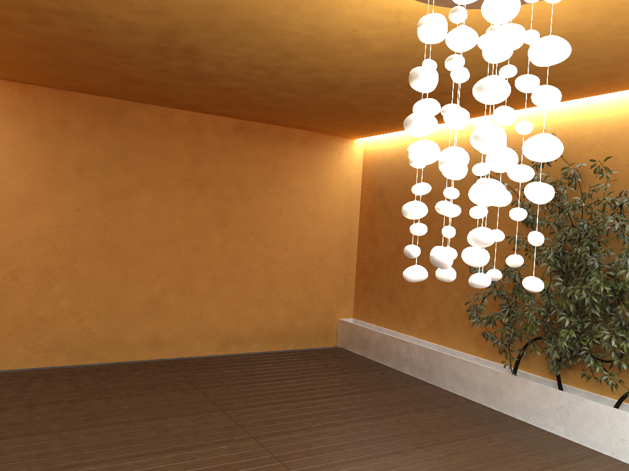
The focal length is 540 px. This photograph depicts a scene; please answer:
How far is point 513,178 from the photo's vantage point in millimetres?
2444

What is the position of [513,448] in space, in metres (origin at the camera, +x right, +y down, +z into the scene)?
(1.61, 1.73, 4.41)

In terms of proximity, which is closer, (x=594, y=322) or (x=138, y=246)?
(x=594, y=322)

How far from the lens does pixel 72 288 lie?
599 centimetres

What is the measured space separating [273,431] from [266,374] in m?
1.68

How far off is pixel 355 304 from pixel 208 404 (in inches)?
132

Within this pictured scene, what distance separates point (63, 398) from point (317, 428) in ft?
7.61

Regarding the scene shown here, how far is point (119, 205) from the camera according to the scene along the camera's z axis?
6.21m

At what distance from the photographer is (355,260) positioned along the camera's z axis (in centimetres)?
793

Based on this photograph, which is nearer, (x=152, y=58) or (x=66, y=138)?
(x=152, y=58)

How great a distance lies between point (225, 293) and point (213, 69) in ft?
10.2

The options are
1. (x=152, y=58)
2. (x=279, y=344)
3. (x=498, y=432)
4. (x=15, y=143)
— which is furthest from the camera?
(x=279, y=344)

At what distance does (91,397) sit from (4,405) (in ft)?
2.26

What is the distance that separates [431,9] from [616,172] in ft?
8.50

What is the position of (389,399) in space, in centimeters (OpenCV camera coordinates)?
(76, 165, 548)

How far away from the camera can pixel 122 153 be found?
620cm

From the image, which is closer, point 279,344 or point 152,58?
point 152,58

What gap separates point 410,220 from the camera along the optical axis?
6.97 meters

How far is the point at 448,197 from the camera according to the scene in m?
2.71

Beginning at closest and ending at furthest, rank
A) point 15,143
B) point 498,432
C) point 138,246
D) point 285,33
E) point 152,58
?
1. point 285,33
2. point 152,58
3. point 498,432
4. point 15,143
5. point 138,246

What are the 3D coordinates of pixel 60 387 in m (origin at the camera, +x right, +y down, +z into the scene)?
(-2.43, 1.46, 5.22)

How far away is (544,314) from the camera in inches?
184

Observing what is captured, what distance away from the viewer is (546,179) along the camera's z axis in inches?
208
